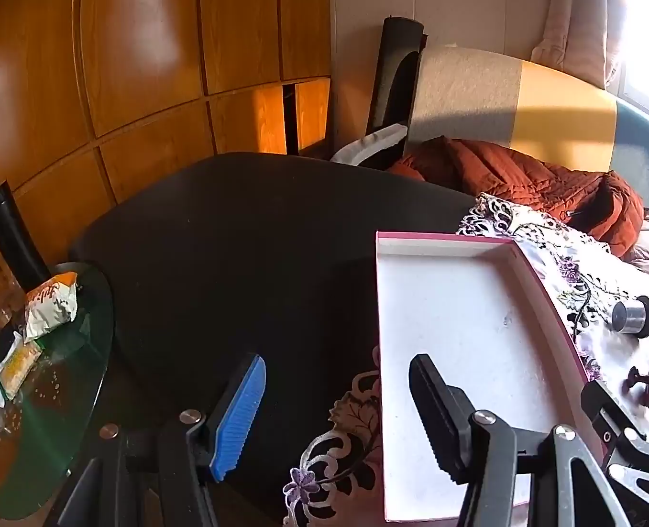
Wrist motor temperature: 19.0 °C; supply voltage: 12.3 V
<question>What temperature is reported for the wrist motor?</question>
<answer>The wrist motor temperature is reported as 19.0 °C.</answer>
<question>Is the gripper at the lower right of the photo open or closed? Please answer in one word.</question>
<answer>Open</answer>
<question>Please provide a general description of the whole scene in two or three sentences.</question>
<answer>The photo shows a black table in front of wooden panelling, with a shallow white box with a pink rim and a patterned floral cloth on the right. Dark gripper parts are visible along the lower edge, and packets rest on a round, greenish surface at the left. A reddish-brown padded fabric item lies near a striped grey, yellow and blue backrest in the background.</answer>
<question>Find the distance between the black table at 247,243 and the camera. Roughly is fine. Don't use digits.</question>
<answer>forty centimetres</answer>
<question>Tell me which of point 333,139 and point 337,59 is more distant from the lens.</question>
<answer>point 333,139</answer>
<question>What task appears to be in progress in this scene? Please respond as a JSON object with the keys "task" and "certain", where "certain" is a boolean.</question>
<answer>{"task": "unclear; no object is visibly being held or moved", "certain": false}</answer>
